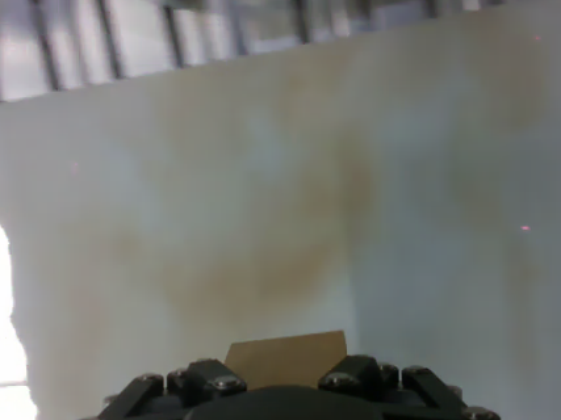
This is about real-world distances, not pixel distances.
[request] distance from the spot at pixel (314, 122) to the spot at pixel (268, 30)?
[reply] Straight line: 6.3cm.
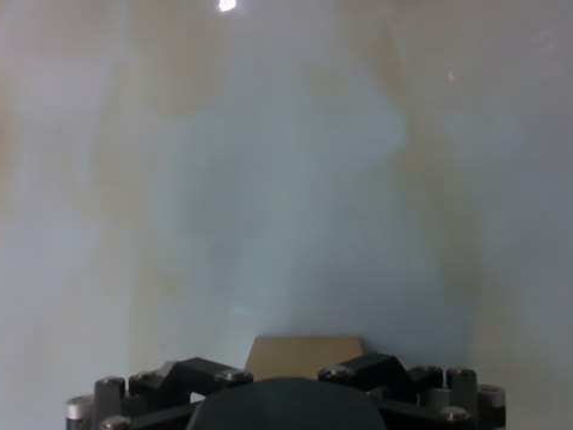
[request] distance from the spot at pixel (1, 401) to the spot at pixel (345, 118)?
[reply] Straight line: 25.2cm.
